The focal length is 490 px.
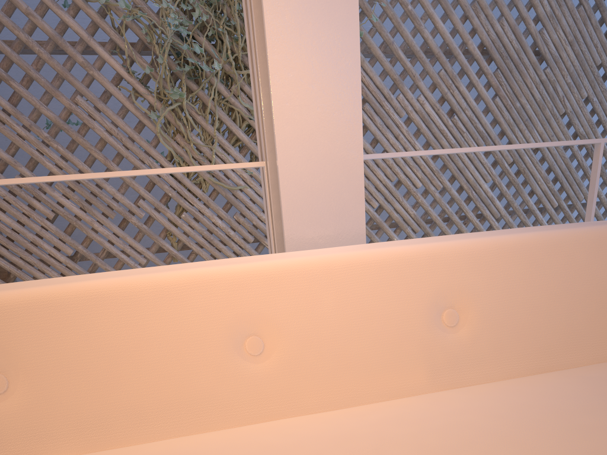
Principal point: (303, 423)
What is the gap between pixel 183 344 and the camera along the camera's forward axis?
0.48 meters

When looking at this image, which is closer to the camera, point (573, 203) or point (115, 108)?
point (573, 203)

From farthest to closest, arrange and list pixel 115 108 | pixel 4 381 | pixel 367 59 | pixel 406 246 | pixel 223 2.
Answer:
pixel 367 59, pixel 115 108, pixel 223 2, pixel 406 246, pixel 4 381

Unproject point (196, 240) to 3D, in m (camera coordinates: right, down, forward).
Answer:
(-0.49, -0.85, 2.25)

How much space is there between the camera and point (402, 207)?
2.55 meters

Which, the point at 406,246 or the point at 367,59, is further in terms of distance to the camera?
the point at 367,59

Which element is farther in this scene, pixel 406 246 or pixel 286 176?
pixel 286 176

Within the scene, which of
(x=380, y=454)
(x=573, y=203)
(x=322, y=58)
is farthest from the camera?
(x=573, y=203)

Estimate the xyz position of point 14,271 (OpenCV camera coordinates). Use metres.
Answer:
(-1.21, -0.64, 2.04)

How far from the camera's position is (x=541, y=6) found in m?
2.45

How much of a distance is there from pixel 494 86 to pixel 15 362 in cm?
293

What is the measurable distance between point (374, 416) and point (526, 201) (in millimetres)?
2931

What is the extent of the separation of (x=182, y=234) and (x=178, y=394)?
197 centimetres

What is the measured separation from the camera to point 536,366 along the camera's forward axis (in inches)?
22.1

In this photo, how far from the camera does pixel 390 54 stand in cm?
238

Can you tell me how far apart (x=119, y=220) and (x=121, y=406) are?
3419 mm

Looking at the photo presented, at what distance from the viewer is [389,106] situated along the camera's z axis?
2.35m

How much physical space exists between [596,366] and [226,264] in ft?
1.40

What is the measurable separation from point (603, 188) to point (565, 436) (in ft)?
11.3

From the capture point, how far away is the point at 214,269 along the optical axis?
0.49 m

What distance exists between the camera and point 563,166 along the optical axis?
110 inches

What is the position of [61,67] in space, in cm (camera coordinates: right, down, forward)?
(-93, -136, 187)

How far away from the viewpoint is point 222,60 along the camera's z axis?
6.56 feet
